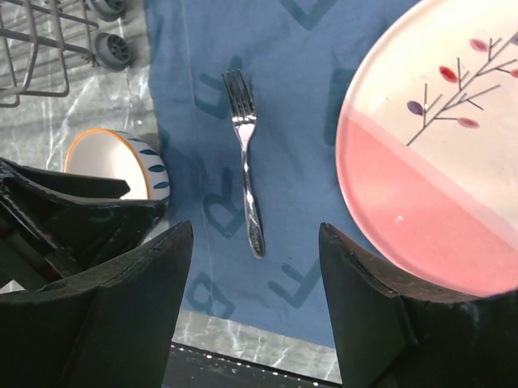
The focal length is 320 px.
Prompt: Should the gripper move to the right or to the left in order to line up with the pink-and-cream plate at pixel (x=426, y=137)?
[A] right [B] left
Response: [A] right

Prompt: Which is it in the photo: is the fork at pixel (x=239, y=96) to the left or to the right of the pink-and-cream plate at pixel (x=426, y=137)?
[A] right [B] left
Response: [B] left

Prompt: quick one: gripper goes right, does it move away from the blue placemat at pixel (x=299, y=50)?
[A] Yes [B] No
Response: [B] No

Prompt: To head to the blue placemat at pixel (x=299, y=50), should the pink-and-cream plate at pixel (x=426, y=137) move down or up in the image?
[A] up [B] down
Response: [A] up

